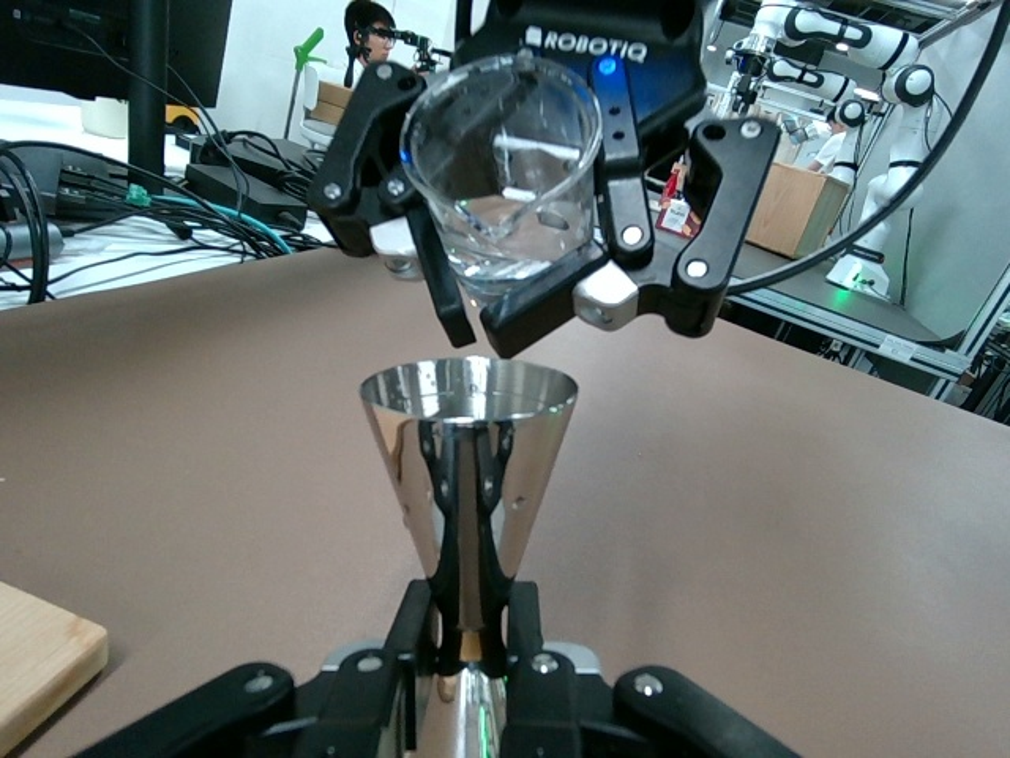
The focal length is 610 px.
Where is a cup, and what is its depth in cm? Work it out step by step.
Location: (499, 142)
Opposite edges: (468, 65), (559, 256)
Apparent span = √((559 − 468)² + (256 − 65)²) = 212 px
Actual span ≈ 6.4 cm
Distance from the camera = focal length × actual span / apparent span = 610 × 6.4 / 212 = 18.4 cm
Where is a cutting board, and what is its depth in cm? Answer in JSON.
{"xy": [54, 651], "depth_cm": 22.3}
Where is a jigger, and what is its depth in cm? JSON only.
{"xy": [467, 430], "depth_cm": 11.3}
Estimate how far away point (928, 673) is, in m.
0.384
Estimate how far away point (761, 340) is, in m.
1.084
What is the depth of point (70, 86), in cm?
73.5
